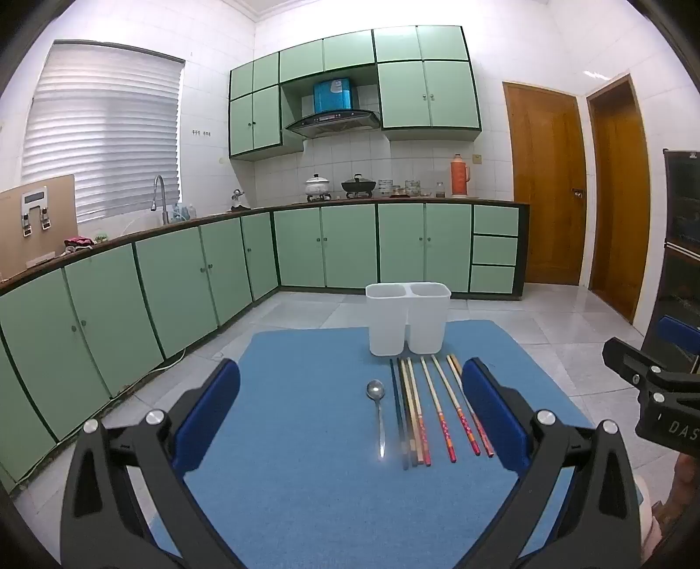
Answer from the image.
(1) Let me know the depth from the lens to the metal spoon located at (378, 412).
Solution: 36.3 cm.
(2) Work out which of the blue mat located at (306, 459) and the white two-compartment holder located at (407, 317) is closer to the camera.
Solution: The blue mat.
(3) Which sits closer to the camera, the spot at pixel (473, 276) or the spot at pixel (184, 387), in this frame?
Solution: The spot at pixel (184, 387).
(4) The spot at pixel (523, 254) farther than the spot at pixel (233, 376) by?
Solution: 167.3 cm.
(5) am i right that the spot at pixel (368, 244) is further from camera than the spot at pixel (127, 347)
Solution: Yes.
